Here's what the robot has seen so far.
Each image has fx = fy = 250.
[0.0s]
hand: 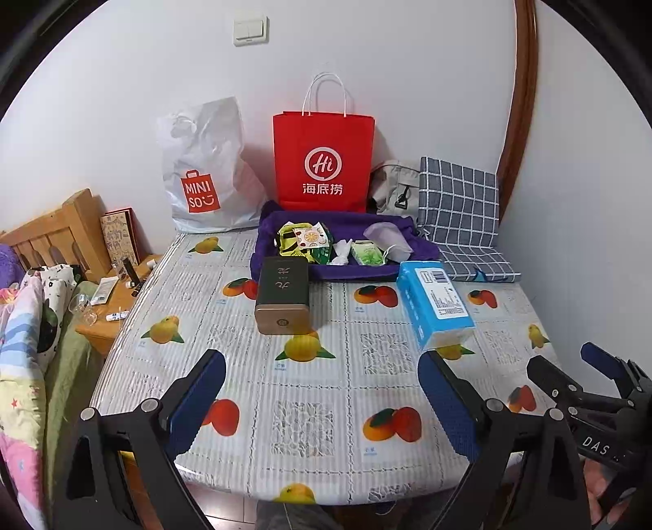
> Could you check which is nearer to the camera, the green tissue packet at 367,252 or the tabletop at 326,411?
the tabletop
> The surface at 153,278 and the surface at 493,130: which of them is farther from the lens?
the surface at 493,130
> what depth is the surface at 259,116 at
around 0.54 metres
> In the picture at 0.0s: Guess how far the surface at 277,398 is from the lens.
around 0.31 metres
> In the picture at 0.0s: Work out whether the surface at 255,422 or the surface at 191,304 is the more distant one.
the surface at 191,304
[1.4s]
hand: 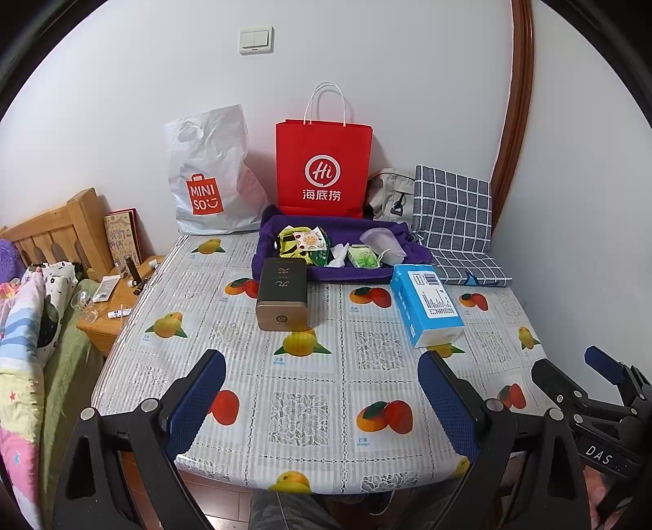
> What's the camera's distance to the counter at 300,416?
around 0.31 metres
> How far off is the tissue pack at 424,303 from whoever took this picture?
around 0.40 metres
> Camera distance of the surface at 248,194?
around 0.55 metres
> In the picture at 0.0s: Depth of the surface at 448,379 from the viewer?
around 0.08 metres
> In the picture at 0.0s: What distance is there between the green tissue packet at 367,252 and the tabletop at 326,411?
around 0.32 metres
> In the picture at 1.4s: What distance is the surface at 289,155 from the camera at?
around 0.54 metres
